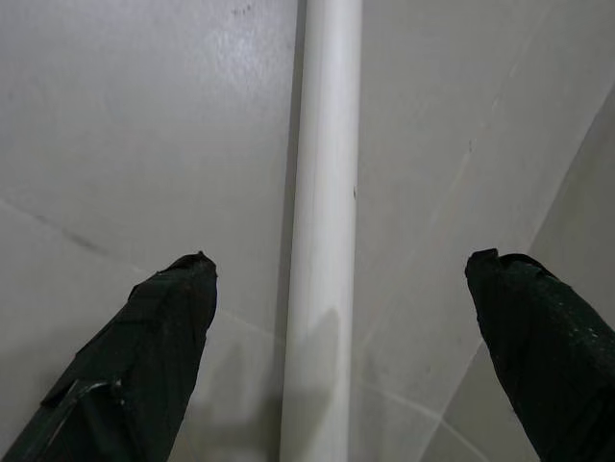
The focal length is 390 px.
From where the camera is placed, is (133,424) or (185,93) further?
(185,93)

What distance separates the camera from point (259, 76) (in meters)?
0.22

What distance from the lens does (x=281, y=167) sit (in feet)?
0.75

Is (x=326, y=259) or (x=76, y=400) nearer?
(x=76, y=400)

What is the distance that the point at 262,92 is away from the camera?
0.735 ft

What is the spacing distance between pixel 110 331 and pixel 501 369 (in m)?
0.08

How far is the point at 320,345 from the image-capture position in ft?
0.63

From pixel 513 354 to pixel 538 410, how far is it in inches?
0.44

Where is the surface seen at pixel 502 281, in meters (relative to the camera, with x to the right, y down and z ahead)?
(0.043, 0.012, 0.085)

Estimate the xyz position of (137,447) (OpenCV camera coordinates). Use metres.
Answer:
(-0.029, 0.038, 0.067)

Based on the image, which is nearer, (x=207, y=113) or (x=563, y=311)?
(x=563, y=311)

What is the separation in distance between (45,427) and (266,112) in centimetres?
19.5

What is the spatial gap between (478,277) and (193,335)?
0.07 m

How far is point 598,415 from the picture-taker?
6.3 centimetres

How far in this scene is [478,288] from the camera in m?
0.10

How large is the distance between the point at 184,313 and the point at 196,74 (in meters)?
0.17

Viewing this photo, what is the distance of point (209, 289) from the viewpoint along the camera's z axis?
0.10 metres

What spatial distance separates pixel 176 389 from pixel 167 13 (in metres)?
0.20

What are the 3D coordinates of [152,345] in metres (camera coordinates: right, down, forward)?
(-0.027, 0.020, 0.068)

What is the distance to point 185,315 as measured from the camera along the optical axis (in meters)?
0.08

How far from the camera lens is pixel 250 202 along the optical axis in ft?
0.73
